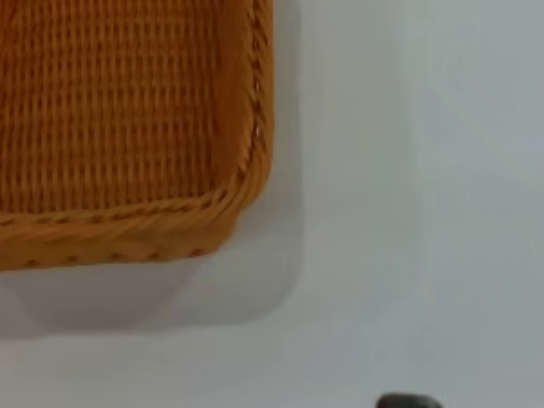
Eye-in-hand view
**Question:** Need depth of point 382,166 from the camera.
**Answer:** From where the picture was taken, point 382,166 is about 565 mm away.

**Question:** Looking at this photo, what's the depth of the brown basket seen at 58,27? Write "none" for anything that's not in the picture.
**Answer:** The brown basket seen at 58,27 lies at roughly 629 mm from the camera.

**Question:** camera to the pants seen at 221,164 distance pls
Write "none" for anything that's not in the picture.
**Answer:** none

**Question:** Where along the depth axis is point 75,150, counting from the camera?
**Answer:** From where the picture was taken, point 75,150 is about 582 mm away.

